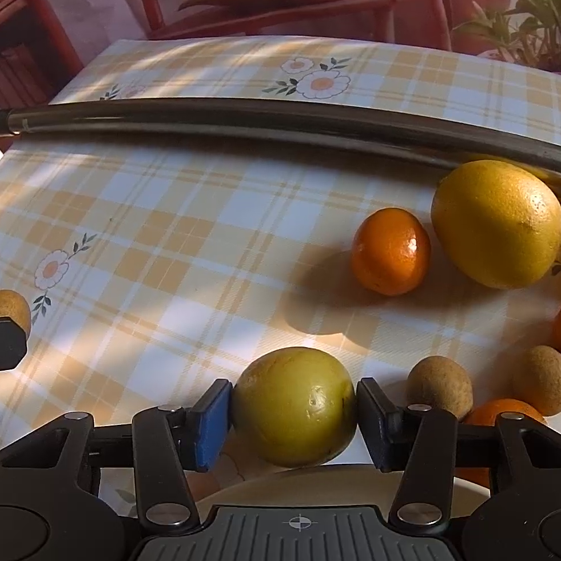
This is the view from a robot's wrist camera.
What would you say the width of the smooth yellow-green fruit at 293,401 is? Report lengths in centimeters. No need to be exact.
~4 centimeters.
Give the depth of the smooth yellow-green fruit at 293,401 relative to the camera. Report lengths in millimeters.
~123 millimeters.
